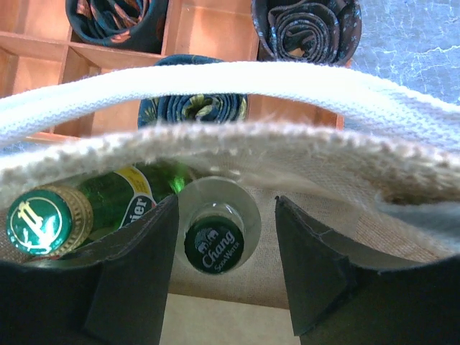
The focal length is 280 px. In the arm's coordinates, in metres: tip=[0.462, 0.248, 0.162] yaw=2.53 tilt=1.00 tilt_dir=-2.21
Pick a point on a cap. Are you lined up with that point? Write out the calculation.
Cap: pixel (214, 241)
Where the gripper would land if lowered vertically: (226, 205)
Offset right in the image ≈ -0.006 m
Offset up in the image ≈ -0.015 m
Image right, in the arm's axes = (cos(yaw), sin(yaw)) = (cos(2.53), sin(2.53)) = (-0.819, 0.574)
Image up, in the arm's axes = (-sin(yaw), cos(yaw)) = (-0.574, -0.819)
Move = offset right * image right + offset up * image up = -0.006 * (-0.819, 0.574) + (-0.015) * (-0.574, -0.819) = (0.014, 0.009) m
Target = tip + move = (0.462, 0.248) + (0.014, 0.009) = (0.476, 0.257) m
Distance to move = sqrt(0.014^2 + 0.009^2) = 0.017 m
Lined up (within 0.02 m)? 0.017 < 0.02, so yes
